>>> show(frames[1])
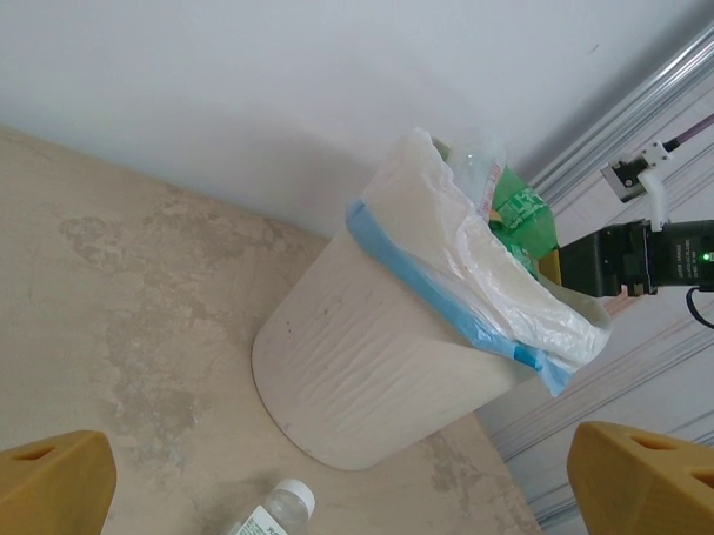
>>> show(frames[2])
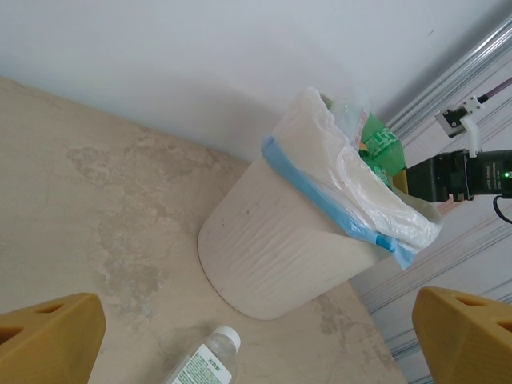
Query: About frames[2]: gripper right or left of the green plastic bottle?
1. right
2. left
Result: 2
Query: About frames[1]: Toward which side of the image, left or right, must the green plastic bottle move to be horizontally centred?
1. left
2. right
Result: 1
